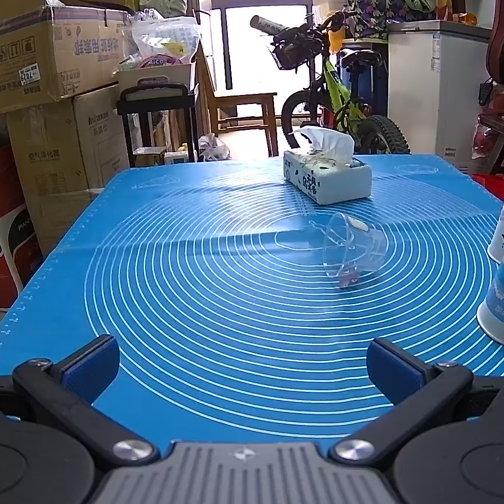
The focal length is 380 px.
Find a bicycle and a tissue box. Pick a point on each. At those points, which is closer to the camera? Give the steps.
Bicycle: at (296, 46), depth ≈ 147.6 cm
Tissue box: at (327, 181), depth ≈ 51.6 cm
Comparison: 51.6 < 147.6
Closer to the camera: tissue box
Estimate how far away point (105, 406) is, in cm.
25.1
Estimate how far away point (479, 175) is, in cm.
111.8
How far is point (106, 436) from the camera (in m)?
0.063
